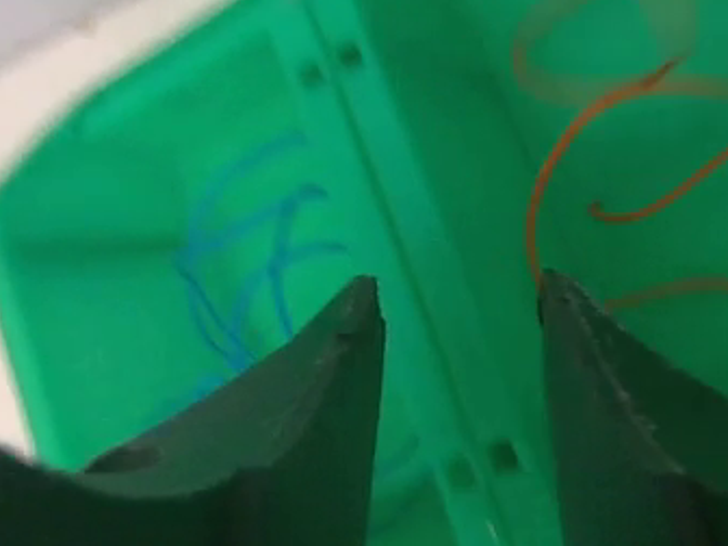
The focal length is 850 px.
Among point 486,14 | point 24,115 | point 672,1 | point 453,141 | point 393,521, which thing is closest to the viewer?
point 453,141

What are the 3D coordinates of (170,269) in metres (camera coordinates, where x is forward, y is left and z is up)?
(0.283, 0.061, 0.002)

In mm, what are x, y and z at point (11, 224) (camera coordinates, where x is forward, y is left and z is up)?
(244, 95, 14)

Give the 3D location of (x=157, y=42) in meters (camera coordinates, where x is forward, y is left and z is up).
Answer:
(0.312, 0.075, 0.084)

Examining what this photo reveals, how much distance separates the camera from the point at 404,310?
17.7 centimetres

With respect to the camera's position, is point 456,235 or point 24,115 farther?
point 24,115

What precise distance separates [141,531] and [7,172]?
8.56 inches

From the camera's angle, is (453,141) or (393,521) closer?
(453,141)

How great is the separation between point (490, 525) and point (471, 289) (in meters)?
0.046

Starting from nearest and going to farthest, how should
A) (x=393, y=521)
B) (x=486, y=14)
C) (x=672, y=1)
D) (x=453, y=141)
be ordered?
(x=453, y=141) < (x=672, y=1) < (x=486, y=14) < (x=393, y=521)

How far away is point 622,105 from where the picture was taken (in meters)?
0.223

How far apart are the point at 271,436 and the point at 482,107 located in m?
0.149

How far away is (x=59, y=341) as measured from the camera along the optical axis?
9.48 inches

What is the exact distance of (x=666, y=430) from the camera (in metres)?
0.085

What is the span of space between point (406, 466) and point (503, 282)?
0.095m

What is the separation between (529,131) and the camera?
23.5 centimetres

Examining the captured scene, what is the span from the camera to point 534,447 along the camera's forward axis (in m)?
0.168

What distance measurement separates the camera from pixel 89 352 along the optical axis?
247 mm

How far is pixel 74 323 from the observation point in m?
0.247

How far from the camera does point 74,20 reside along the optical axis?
0.324m

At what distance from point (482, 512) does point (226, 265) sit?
14.9 cm

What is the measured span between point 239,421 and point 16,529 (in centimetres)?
4.2

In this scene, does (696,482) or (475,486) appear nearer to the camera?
(696,482)
